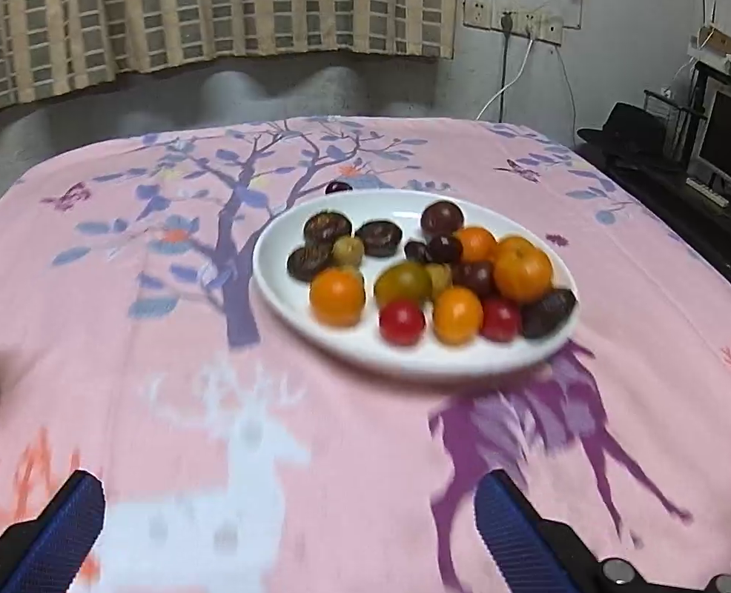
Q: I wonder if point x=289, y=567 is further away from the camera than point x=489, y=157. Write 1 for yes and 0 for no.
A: 0
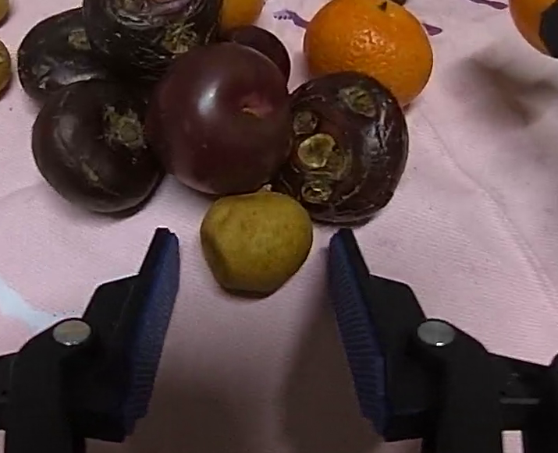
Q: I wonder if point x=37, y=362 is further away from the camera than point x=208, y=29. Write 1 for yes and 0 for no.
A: 0
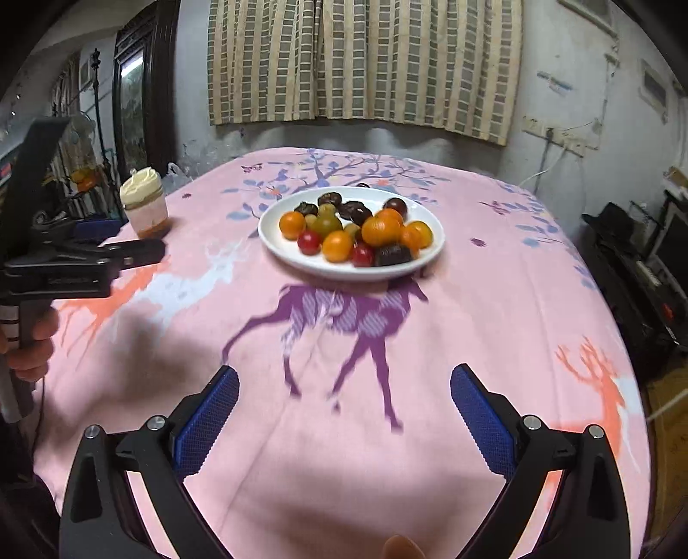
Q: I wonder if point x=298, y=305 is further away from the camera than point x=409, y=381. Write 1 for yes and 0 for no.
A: 1
